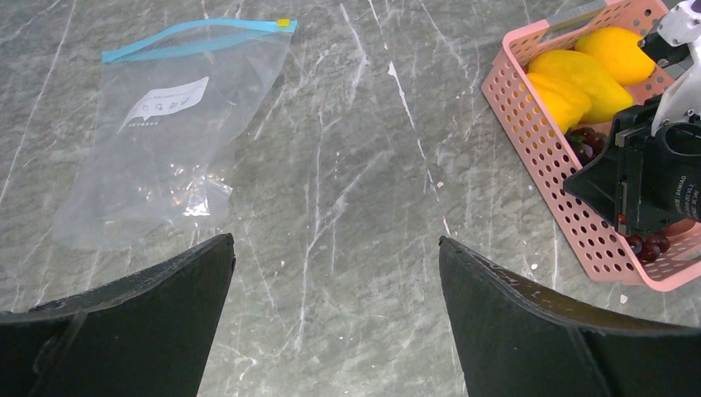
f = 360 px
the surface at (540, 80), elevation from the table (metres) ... 0.056
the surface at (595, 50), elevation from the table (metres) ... 0.053
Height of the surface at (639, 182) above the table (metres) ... 0.172
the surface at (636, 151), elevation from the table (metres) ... 0.184
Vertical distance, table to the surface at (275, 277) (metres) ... 0.000
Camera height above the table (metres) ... 0.406
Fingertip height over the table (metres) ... 0.257
